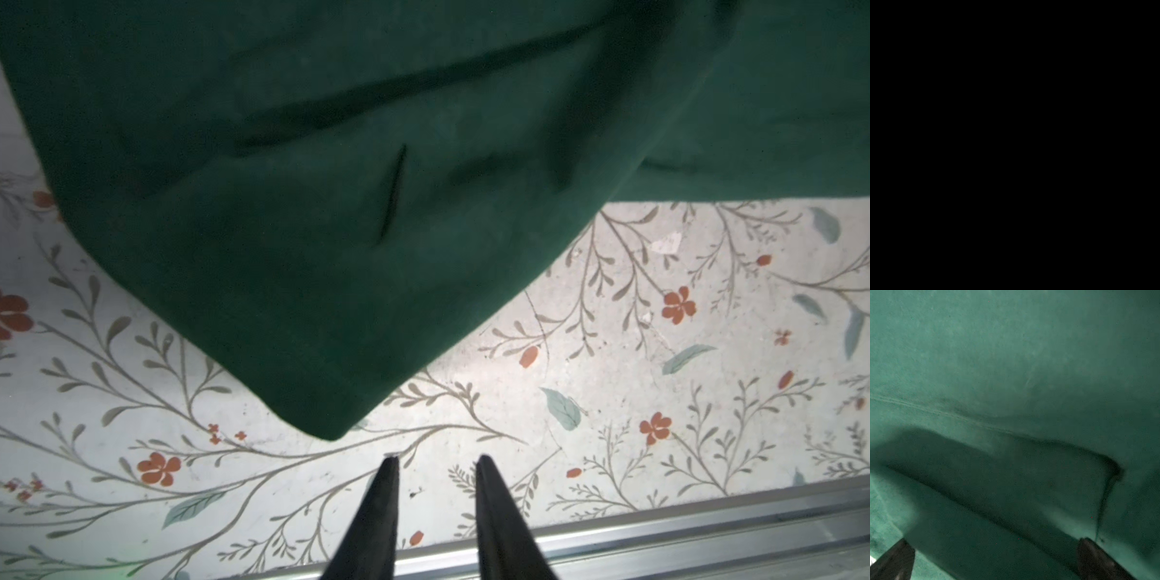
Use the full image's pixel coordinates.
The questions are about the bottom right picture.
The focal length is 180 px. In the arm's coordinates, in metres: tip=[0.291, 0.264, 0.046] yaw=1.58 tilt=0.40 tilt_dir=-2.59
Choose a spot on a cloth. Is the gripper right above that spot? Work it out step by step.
Cloth: pixel (999, 372)
Where the gripper would land: (1004, 516)
Gap right in the picture ≈ -0.003 m
Gap up in the picture ≈ 0.089 m
Picture right, in the arm's axes = (cos(yaw), sin(yaw)) = (cos(1.58), sin(1.58)) = (-0.009, 1.000)
Picture up, in the arm's axes = (-sin(yaw), cos(yaw)) = (-1.000, -0.009)
Move = gap right · picture right + gap up · picture up = -0.003 · (-0.009, 1.000) + 0.089 · (-1.000, -0.009) = (-0.089, -0.004) m
Goal = tip + move = (0.291, 0.264) + (-0.089, -0.004) = (0.202, 0.260) m
Length of the move = √((-0.089)² + (-0.004)²) = 0.089 m
Lined up (within 0.02 m)? 0.089 ≥ 0.02, so no
